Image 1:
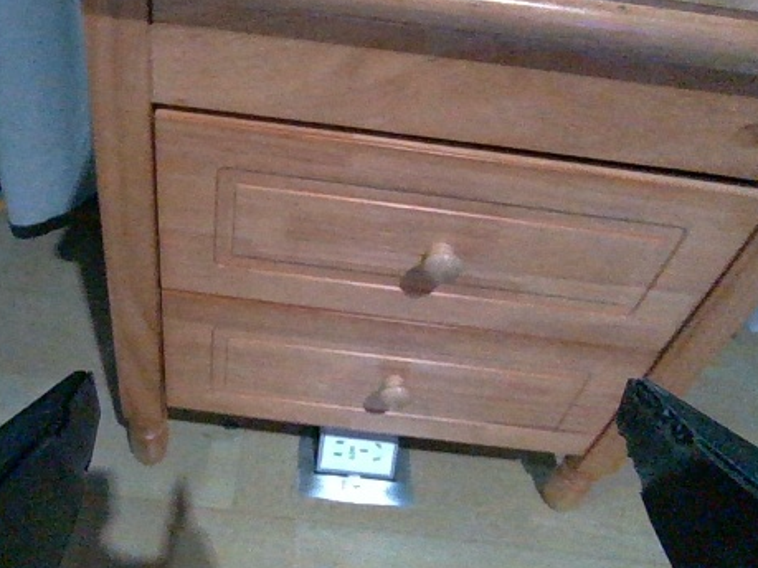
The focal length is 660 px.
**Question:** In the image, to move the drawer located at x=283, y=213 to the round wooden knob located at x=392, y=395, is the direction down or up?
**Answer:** down

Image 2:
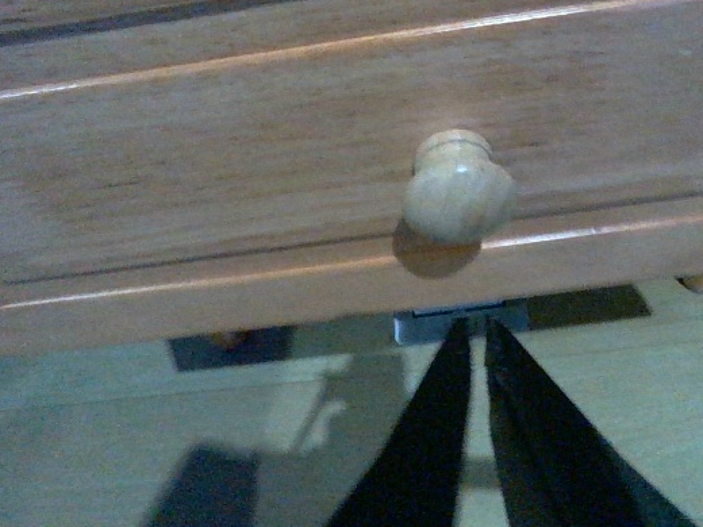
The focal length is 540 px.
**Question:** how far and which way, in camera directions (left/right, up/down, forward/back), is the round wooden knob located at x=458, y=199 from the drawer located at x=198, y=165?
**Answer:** right by 5.8 cm, down by 0.8 cm, back by 0.8 cm

